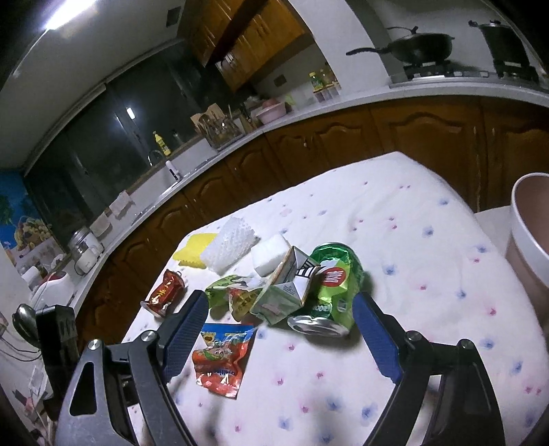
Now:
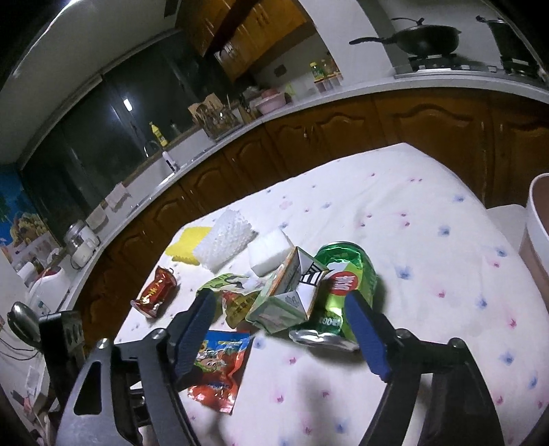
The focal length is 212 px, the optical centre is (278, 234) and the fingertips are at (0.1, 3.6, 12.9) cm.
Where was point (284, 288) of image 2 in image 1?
[283, 280]
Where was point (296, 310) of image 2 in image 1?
[293, 297]
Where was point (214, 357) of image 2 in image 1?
[221, 346]
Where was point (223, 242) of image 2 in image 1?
[228, 247]
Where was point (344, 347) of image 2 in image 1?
[334, 330]
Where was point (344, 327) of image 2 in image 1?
[334, 312]
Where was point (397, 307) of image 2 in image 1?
[383, 299]
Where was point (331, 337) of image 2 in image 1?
[323, 320]
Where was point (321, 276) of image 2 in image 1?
[314, 271]
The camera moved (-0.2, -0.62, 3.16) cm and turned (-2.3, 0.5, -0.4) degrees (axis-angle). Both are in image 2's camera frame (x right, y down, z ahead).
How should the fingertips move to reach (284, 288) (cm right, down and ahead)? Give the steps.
In image 1: (283, 280)
Lens distortion: small
Without the rotation = (283, 280) rotated by (2.3, -0.5, 0.4) degrees = (281, 271)
Parallax in y = 271 - 288 = -17 px
Pixels from centre = 271 - 234 = 37 px
Depth = (focal length * move down - pixels from centre * move ahead) / parallax = (212 * (-0.62) - 37 * 3.16) / (-17) = (-131.44 - 116.92) / (-17) = -248.36 / (-17) = 14.6 cm
Right of the camera = (x - centre x) * depth / focal length = (284 - 278) * 14.6 / 212 = 0.4 cm
Down from the camera = (y - centre y) * depth / focal length = (288 - 234) * 14.6 / 212 = 3.7 cm
From the fingertips = (right, down, depth) - fingertips = (0.4, 3.7, 14.6) - (0.1, 3.6, 12.9) = (0.3, 0.1, 1.7) cm
Between the fingers? no
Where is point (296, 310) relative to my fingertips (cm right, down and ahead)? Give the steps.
In image 1: (293, 297)
Lens distortion: small
Without the rotation = (293, 297) rotated by (2.3, -0.5, 0.4) degrees = (291, 288)
Parallax in y = 288 - 310 = -22 px
Pixels from centre = 288 - 234 = 54 px
Depth = (focal length * move down - pixels from centre * move ahead) / parallax = (212 * (-0.62) - 54 * 3.16) / (-22) = (-131.44 - 170.64) / (-22) = -302.08 / (-22) = 13.7 cm
Right of the camera ≈ 1.2 cm
Down from the camera ≈ 5.2 cm
From the fingertips = (right, down, depth) - fingertips = (1.2, 5.2, 13.7) - (0.1, 3.6, 12.9) = (1.1, 1.6, 0.8) cm
Between the fingers? maybe
